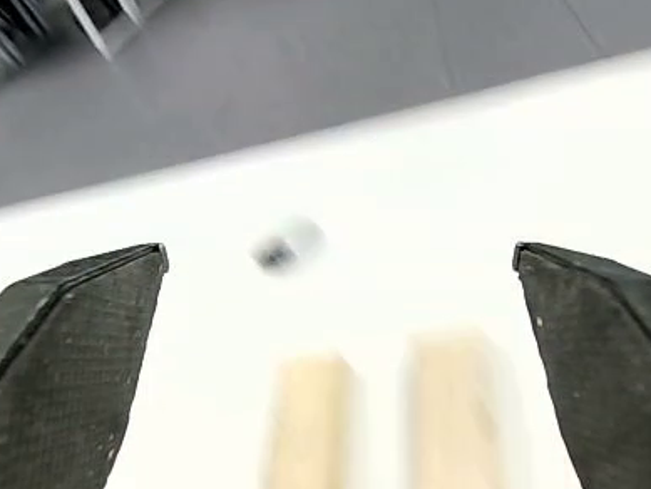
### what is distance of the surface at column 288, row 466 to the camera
about 0.246 m

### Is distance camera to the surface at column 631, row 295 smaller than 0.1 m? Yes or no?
yes

